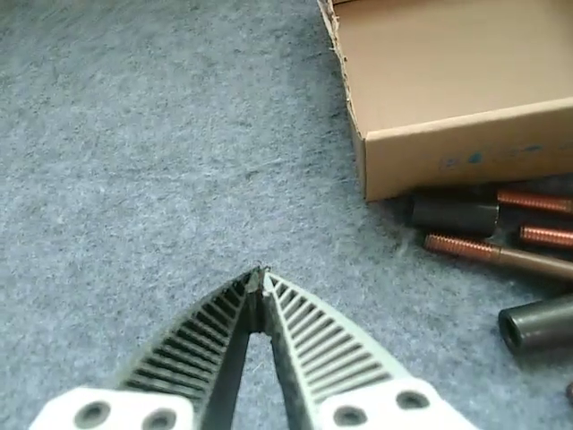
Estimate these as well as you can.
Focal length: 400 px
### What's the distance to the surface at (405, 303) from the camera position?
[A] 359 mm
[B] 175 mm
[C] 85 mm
B

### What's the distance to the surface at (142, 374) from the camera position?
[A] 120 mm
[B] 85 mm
B

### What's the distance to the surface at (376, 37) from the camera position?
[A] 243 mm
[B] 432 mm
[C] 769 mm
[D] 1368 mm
A

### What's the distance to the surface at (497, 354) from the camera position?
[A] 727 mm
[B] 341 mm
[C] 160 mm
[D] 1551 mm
C

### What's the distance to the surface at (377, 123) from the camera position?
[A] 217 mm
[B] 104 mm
A

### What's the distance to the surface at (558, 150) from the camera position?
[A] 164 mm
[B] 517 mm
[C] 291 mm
A

